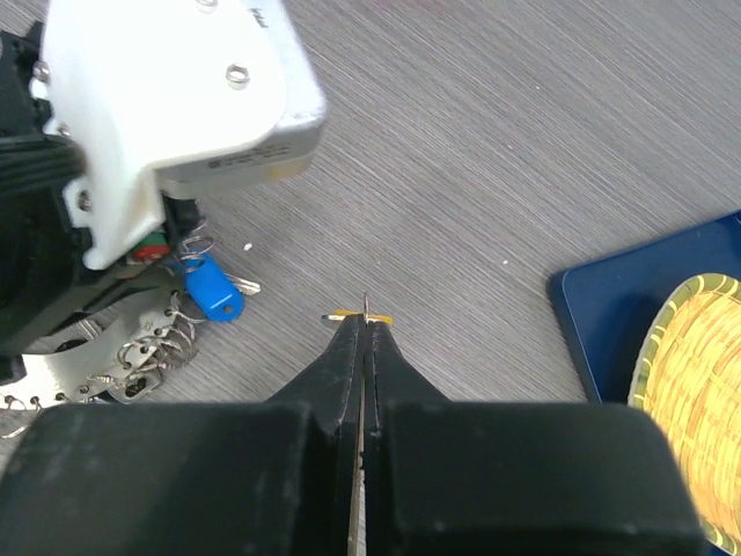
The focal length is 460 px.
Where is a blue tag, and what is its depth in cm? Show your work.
Location: (210, 286)
Endpoints: (190, 261), (234, 319)
Size in the image = √((234 − 190)² + (319 − 261)²) = 73 px
Real size ≈ 3.9 cm
Depth = focal length × real size ÷ size in the image = 460 × 3.9 ÷ 73 = 24.6 cm
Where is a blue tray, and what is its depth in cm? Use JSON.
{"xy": [608, 300], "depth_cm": 32.2}
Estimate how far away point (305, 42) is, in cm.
31.6
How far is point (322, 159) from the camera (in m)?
0.298
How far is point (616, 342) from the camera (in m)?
0.315
